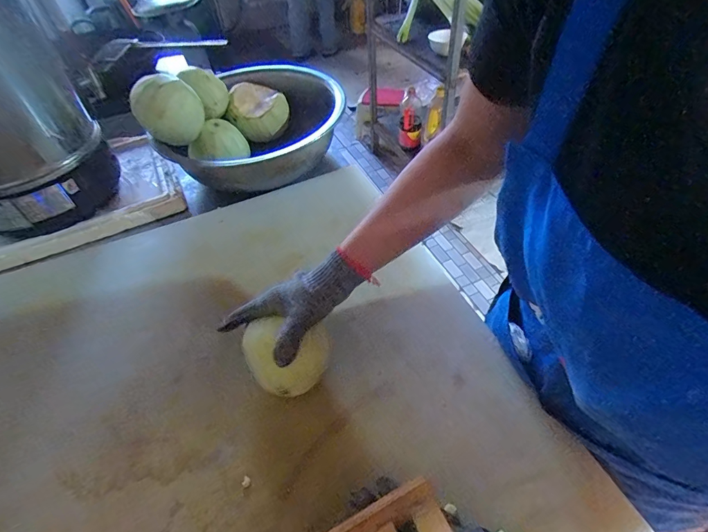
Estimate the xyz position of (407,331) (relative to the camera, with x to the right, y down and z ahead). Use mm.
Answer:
(74, 90, 536)

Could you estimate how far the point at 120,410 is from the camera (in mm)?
481

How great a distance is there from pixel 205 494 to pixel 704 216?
1.586ft

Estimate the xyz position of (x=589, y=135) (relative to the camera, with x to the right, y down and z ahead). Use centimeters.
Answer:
(12.3, -6.8, 20.4)

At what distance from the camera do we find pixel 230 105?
2.650 feet

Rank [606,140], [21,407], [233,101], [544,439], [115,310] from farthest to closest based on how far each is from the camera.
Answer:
1. [233,101]
2. [115,310]
3. [21,407]
4. [544,439]
5. [606,140]

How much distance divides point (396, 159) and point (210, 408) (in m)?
1.695

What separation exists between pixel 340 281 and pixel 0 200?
1.980 ft

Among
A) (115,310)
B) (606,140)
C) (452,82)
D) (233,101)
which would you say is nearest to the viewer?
(606,140)

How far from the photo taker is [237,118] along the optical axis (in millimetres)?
800

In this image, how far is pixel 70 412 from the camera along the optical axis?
48.7cm

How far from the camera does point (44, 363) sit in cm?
54.2

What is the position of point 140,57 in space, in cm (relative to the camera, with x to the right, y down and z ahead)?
(-69.4, -67.6, 126.5)

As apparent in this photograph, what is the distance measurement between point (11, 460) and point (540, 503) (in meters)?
0.585

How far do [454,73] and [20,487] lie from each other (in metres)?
1.435

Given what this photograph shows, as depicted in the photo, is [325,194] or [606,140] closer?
[606,140]

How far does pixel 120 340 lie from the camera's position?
0.567 meters

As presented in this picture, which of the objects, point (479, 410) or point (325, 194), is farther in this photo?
point (325, 194)

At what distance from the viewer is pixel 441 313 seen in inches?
21.55

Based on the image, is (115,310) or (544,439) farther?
(115,310)

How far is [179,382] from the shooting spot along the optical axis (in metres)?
0.502

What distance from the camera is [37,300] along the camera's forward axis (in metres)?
0.620

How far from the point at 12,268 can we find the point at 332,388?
23.79 inches
